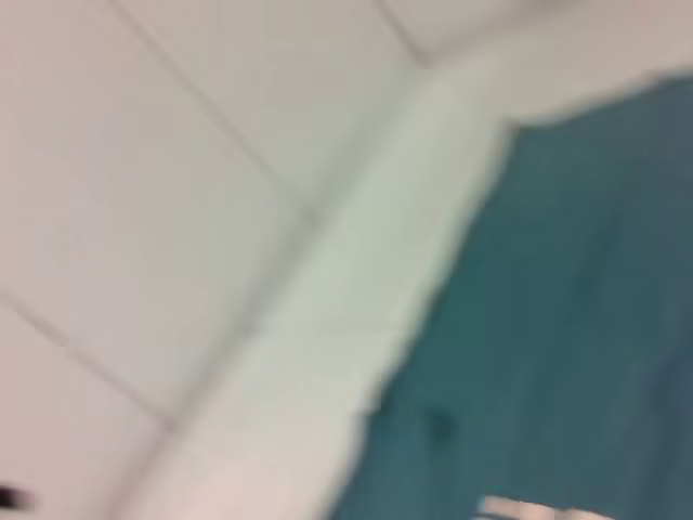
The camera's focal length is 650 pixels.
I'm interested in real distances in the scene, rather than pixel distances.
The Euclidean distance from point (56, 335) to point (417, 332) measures 50.1 centimetres.
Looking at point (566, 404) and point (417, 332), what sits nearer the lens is point (566, 404).
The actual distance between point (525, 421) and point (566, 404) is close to 3.1 centimetres.
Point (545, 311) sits 50.1 centimetres from the camera.
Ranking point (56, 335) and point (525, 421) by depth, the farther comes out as point (56, 335).
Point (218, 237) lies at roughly 95.7 centimetres from the camera.
